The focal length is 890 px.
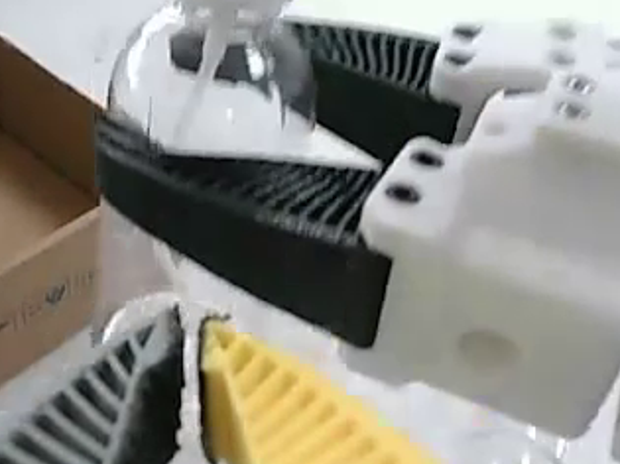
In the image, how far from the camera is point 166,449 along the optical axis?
0.376 ft

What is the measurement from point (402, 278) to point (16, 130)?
0.343m

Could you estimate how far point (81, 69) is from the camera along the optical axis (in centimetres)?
47.5

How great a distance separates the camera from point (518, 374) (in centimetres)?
14.1

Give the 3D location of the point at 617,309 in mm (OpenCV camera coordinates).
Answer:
(43, 11, 129)

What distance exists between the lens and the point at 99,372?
11.2 cm

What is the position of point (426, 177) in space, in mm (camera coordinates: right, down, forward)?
(19, -9, 146)

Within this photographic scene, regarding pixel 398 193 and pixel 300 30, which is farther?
pixel 300 30

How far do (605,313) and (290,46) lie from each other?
8.7 cm

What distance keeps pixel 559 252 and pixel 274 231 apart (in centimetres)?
4.6

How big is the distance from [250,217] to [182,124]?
34mm

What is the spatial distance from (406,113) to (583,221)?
0.204 feet

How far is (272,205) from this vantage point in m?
0.156

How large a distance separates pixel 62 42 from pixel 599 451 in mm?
343

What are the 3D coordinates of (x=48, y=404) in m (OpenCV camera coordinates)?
(-0.030, 0.020, 0.103)

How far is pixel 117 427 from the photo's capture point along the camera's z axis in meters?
0.102

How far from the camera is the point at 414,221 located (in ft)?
0.454

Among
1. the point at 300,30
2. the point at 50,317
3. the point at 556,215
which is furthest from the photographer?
the point at 50,317

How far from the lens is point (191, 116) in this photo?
0.178 metres

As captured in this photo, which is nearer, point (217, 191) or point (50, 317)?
point (217, 191)

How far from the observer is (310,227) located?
0.149 metres

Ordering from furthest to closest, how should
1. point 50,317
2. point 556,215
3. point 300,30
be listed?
point 50,317, point 300,30, point 556,215
